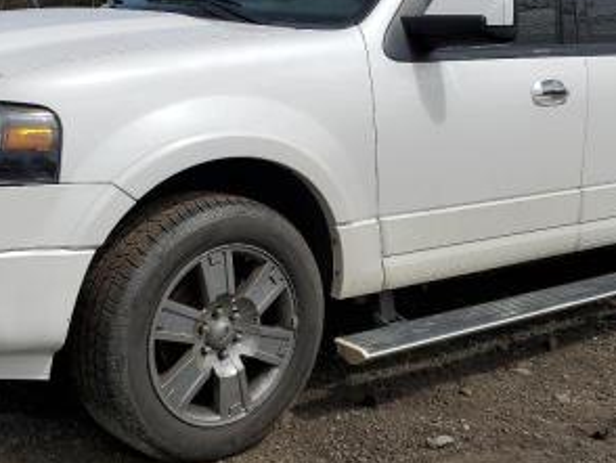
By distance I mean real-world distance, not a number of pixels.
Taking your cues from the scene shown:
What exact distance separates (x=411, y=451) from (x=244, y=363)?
0.69 m

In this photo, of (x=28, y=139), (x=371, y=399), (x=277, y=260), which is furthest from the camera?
(x=371, y=399)

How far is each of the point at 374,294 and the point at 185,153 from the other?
118 centimetres

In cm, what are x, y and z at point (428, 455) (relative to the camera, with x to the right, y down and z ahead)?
(42, 79, 395)

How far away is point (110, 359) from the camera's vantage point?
3377 mm

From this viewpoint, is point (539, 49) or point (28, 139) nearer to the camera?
point (28, 139)

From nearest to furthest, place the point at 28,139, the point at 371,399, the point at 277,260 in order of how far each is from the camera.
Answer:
the point at 28,139 < the point at 277,260 < the point at 371,399

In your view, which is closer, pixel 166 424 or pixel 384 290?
pixel 166 424

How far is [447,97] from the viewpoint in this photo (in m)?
4.14

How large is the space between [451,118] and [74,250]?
1.58 metres

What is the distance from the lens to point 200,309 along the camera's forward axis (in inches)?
143

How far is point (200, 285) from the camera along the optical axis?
3.62 metres

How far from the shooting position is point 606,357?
17.0 feet

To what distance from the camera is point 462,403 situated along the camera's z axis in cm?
446

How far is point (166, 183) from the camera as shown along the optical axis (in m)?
3.58

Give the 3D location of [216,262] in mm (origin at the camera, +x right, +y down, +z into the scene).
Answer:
(-293, 101, 3606)

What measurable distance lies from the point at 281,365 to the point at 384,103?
981mm

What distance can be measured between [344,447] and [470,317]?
2.40 ft

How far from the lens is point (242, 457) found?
12.5 feet

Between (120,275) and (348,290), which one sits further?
(348,290)

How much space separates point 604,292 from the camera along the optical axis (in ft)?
16.0

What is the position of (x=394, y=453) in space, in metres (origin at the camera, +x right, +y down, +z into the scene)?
(0.30, 0.78, 3.94)

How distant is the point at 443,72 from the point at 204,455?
1628 millimetres
